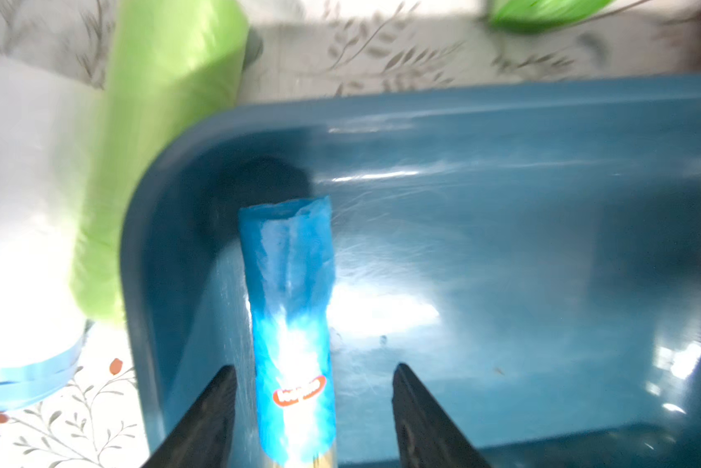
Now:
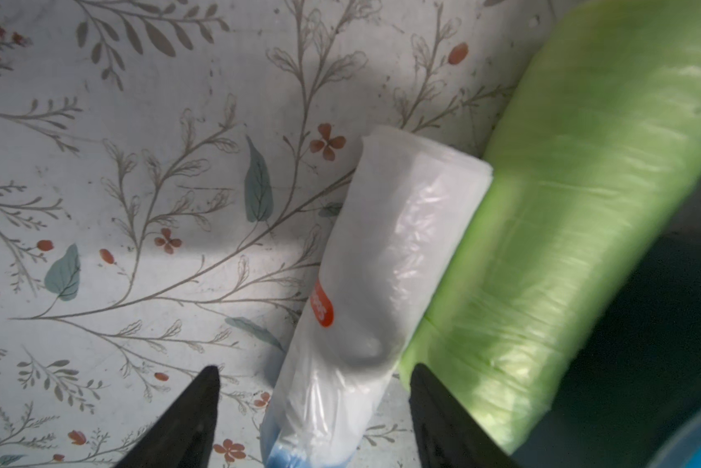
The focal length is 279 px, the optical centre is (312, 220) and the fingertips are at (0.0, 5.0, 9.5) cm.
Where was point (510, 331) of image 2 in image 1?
[101, 206]
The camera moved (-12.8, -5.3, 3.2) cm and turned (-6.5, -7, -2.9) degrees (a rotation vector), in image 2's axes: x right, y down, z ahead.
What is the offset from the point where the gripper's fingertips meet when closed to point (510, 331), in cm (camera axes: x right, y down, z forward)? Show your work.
Same point in image 1: (101, 206)
Lens distortion: small
Without the rotation = (101, 206) rotated by (6.5, 7, 2.9) degrees = (150, 167)
Parallax in x = 150 - 510 = -360 px
Pixels from centre = 150 - 312 = -162 px
Depth = (focal length × move right - pixels from centre × move ahead) / parallax = (279 × (-12.8) - (-162) × 3.2) / (-360) = (-3571.2 - (-518.4)) / (-360) = -3052.8 / (-360) = 8.5 cm
Right of the camera ≈ 6.0 cm
Down from the camera ≈ 3.2 cm
Offset = (right, down, depth) - fingertips = (6.0, 3.2, 8.5) - (0.0, 5.0, 9.5) = (6.0, -1.8, -1.0) cm
Would closing now pinch that exact spot? no
